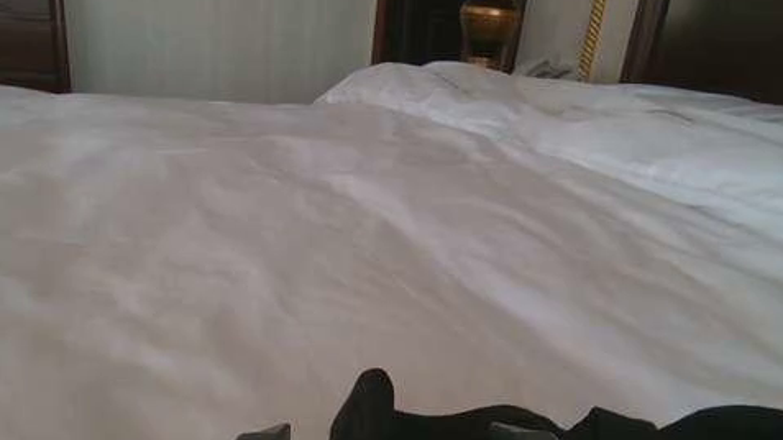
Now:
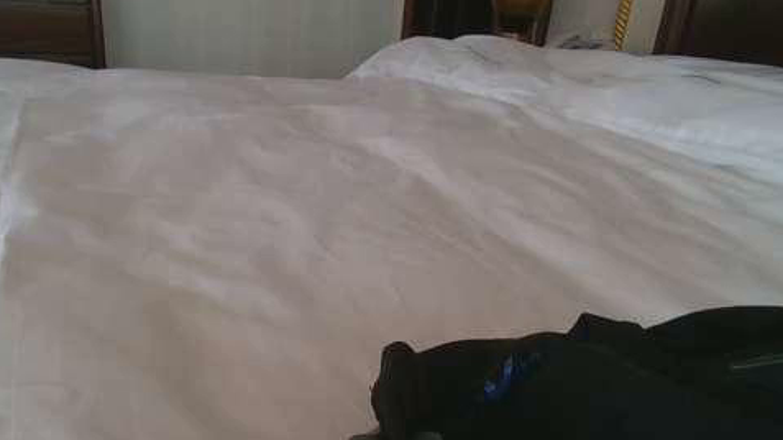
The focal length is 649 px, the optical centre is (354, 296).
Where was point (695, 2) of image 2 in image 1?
[660, 31]
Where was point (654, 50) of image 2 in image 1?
[621, 77]
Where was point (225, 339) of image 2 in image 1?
[169, 427]
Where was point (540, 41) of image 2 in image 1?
[509, 67]
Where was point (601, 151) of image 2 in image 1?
[573, 189]
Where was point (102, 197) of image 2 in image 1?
[45, 248]
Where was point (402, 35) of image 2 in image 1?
[373, 59]
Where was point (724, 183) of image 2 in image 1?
[697, 225]
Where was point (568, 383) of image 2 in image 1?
out of view
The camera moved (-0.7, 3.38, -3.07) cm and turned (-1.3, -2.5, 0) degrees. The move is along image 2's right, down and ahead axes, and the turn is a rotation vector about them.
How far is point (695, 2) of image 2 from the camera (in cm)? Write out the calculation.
In image 1: (660, 31)
Lens distortion: small
With the camera's turn undone = (660, 31) rotated by (1.3, 2.5, 0) degrees = (699, 8)
Shift in y = 8 - 2 = 6 px, too small to triangulate
Estimated depth ~ 185.2 cm
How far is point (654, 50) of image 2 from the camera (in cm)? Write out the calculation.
In image 1: (621, 77)
Lens distortion: small
With the camera's turn undone = (621, 77) rotated by (1.3, 2.5, 0) degrees = (657, 56)
Shift in y = 56 - 50 = 6 px, too small to triangulate
Estimated depth ~ 200.0 cm
